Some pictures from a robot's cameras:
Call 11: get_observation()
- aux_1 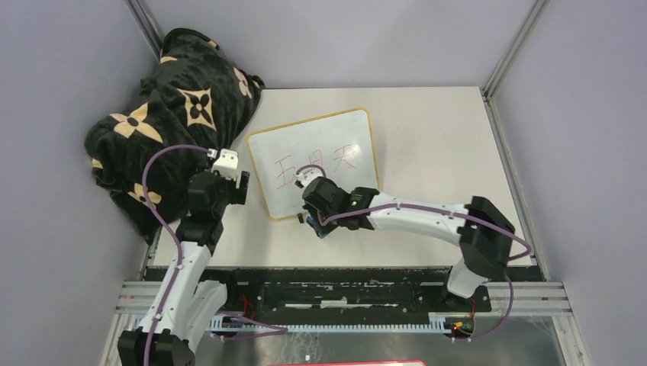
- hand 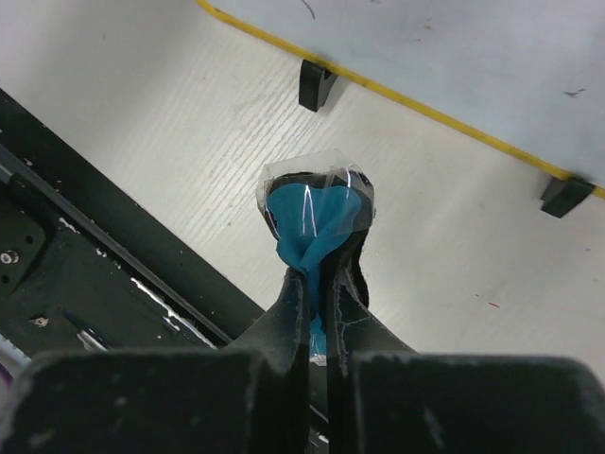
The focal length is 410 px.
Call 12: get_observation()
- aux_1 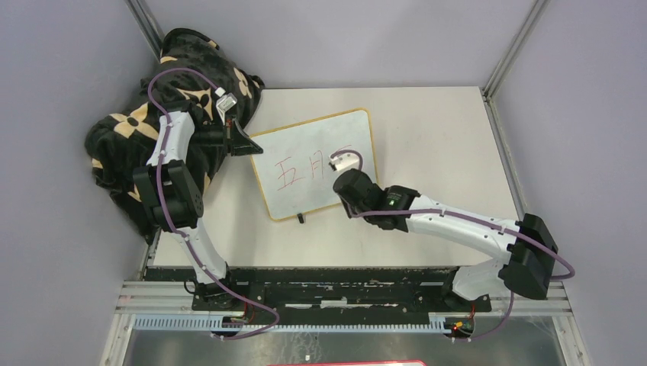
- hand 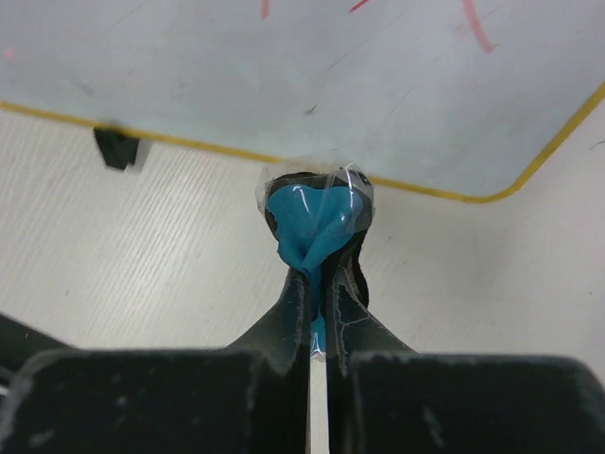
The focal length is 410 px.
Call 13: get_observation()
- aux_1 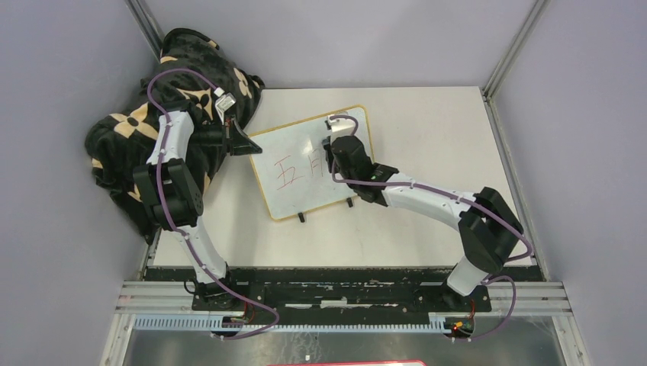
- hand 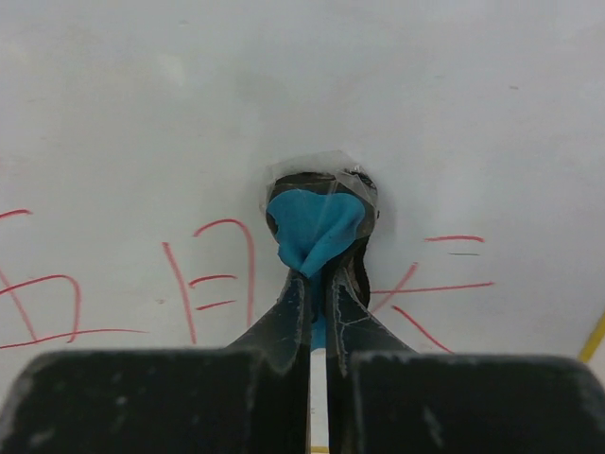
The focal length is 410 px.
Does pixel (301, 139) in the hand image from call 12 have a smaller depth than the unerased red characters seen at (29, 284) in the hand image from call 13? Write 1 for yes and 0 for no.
0
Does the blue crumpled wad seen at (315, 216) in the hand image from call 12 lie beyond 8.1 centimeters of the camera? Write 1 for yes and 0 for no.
1
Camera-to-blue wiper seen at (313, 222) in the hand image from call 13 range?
Roughly 12.9 centimeters
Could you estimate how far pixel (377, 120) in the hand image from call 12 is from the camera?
Roughly 21.8 centimeters
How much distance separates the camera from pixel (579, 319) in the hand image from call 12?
Roughly 29.6 centimeters
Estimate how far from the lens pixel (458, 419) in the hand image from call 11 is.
Roughly 3.0 centimeters
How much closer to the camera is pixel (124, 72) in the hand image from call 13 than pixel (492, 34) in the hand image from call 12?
4.5 centimeters
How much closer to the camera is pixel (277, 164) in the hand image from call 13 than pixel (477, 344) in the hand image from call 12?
16.4 centimeters
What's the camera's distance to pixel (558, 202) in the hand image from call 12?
Roughly 29.1 centimeters
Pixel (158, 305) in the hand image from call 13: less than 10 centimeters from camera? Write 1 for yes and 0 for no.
0
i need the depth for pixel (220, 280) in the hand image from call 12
Roughly 29.4 centimeters
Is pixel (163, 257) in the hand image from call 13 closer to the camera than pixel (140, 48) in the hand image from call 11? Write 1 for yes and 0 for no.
1
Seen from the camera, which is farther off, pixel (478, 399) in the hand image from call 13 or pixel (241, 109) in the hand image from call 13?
Pixel (241, 109) in the hand image from call 13
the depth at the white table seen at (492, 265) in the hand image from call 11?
Roughly 25.5 centimeters
